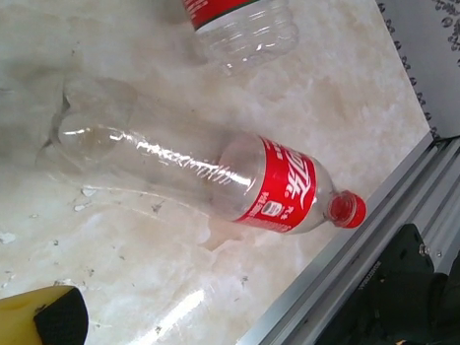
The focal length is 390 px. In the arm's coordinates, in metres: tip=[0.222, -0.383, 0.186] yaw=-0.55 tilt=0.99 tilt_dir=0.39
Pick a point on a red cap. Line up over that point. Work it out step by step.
Red cap: pixel (347, 208)
Going straight down, the gripper lands at: (73, 290)
Gap right in the picture ≈ 0.195 m
Gap up in the picture ≈ 0.067 m
Picture right, in the arm's axes = (cos(yaw), sin(yaw)) = (cos(-0.55), sin(-0.55)) = (0.853, -0.523)
Picture up, in the arm's axes = (-sin(yaw), cos(yaw)) = (0.523, 0.853)
Move = gap right × picture right + gap up × picture up = 0.195 × (0.853, -0.523) + 0.067 × (0.523, 0.853) = (0.201, -0.045) m
Goal = tip + move = (0.222, -0.383) + (0.201, -0.045) = (0.423, -0.428) m
Length of the move = √(0.201² + (-0.045)²) = 0.206 m
Lined up before moving (within 0.02 m)? 0.206 ≥ 0.02, so no
